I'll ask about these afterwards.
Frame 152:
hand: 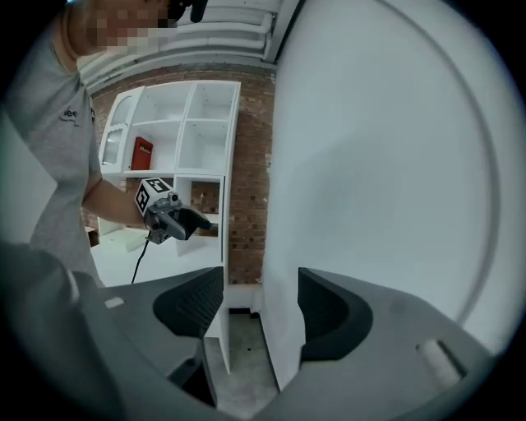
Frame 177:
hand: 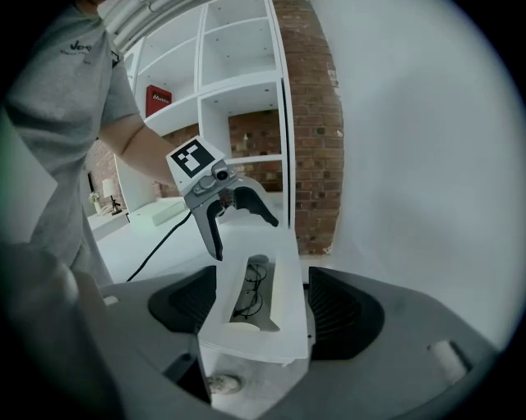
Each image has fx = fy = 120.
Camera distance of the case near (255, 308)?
About 19.1 centimeters
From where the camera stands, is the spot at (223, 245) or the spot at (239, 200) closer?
The spot at (239, 200)
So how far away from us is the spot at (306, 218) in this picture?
About 74.8 centimeters
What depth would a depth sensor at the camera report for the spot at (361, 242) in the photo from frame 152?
About 21.5 centimeters
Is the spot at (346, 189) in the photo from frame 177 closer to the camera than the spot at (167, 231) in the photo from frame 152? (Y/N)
N
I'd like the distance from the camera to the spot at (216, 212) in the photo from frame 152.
About 96.0 centimeters
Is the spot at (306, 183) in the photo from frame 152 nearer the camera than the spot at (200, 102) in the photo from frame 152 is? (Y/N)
Y
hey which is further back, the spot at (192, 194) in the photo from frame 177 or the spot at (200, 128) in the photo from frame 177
The spot at (200, 128) in the photo from frame 177
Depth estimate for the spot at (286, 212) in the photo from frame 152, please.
About 64.2 centimeters
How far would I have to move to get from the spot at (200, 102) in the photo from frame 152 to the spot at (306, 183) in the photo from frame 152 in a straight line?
About 94.4 centimeters
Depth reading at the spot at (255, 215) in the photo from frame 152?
About 102.2 centimeters
